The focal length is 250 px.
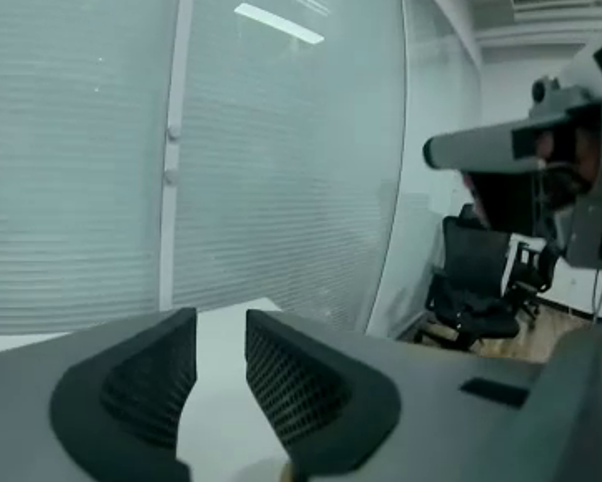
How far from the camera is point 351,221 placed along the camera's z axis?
1.052 meters

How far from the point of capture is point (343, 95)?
831 mm

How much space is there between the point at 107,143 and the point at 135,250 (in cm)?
25.6

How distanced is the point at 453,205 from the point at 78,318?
2374 millimetres

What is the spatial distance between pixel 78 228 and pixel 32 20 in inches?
18.23

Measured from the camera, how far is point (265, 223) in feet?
2.433

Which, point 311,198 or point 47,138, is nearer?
point 47,138

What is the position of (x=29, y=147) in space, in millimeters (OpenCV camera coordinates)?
(-506, -162, 272)

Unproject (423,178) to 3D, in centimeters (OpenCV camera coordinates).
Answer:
(72.0, -33.4, 144.6)

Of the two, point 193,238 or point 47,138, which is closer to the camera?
point 47,138

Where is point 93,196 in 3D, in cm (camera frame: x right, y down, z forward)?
(-42.4, -7.9, 39.9)

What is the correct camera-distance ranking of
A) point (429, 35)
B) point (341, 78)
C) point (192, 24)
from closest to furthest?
1. point (192, 24)
2. point (341, 78)
3. point (429, 35)

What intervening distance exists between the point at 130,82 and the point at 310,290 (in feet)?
2.891

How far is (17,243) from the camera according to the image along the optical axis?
1.000 ft

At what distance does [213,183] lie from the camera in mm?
588

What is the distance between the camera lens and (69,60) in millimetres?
268

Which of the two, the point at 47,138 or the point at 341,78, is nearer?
the point at 47,138

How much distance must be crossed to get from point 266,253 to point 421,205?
1.137 metres

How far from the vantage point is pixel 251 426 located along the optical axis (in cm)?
34.1

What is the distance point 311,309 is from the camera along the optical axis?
102.5 cm

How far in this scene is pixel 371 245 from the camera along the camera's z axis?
4.027 ft

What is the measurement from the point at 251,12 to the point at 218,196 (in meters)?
0.534

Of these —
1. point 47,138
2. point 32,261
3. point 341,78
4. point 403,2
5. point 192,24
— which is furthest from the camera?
point 403,2
